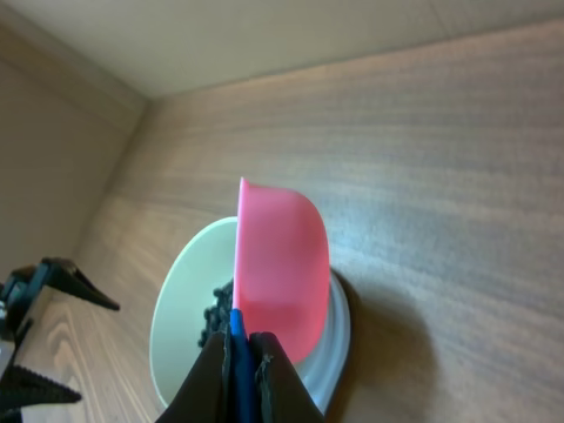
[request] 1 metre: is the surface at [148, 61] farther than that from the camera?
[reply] no
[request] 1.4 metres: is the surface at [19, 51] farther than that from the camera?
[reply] no
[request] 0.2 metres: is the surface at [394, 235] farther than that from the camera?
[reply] yes
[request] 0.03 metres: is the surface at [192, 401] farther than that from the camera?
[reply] yes
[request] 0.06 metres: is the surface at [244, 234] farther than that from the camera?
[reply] yes
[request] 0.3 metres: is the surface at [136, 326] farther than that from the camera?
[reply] yes
